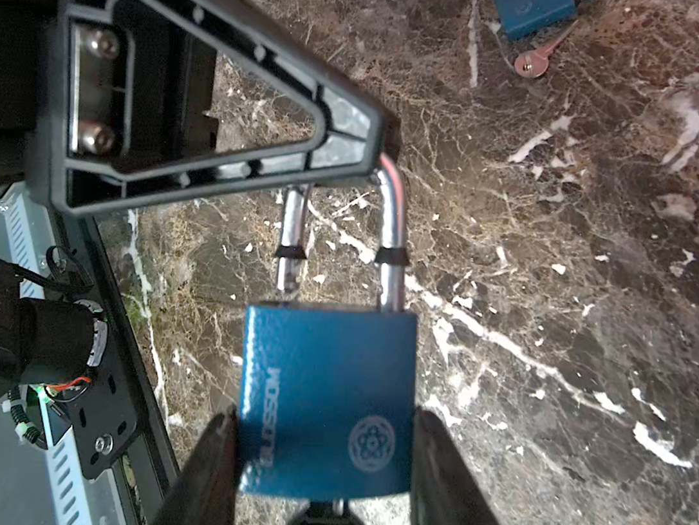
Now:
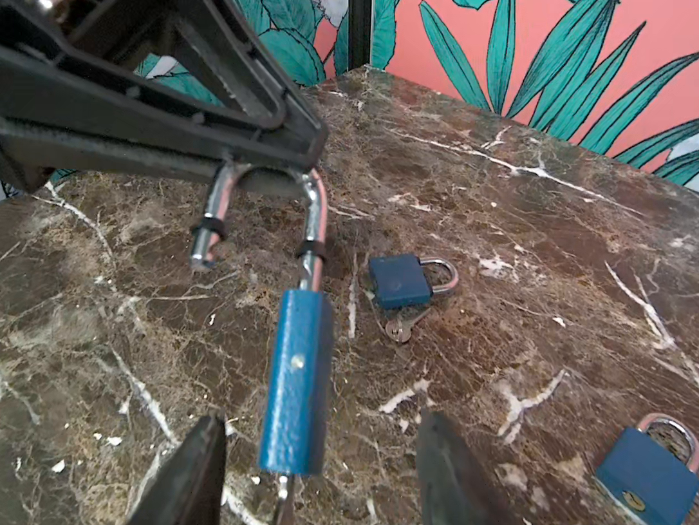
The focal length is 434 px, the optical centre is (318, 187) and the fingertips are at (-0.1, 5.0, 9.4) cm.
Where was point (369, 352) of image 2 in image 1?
[495, 98]
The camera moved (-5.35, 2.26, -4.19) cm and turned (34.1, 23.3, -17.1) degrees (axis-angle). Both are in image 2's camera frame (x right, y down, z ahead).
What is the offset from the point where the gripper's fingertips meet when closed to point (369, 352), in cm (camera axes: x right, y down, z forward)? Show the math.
Match in image 1: (495, 98)
Lens distortion: small
With the camera's turn undone = (495, 98) rotated by (-34.1, -23.3, 17.1) degrees = (291, 395)
Disparity in x = 291 - 369 = -78 px
Pixels from centre = 291 - 318 = -27 px
Depth = (focal length × move right - pixels from centre × move ahead) / disparity = (434 × (-5.35) - (-27) × (-4.19)) / (-78) = (-2321.9 - 113.13) / (-78) = -2435.03 / (-78) = 31.2 cm
Right of the camera ≈ 3.7 cm
Down from the camera ≈ 11.0 cm
From the fingertips = (right, down, depth) - fingertips = (3.7, 11.0, 31.2) - (-0.1, 5.0, 9.4) = (3.8, 6.0, 21.8) cm
Would the fingertips close on that exact spot? no
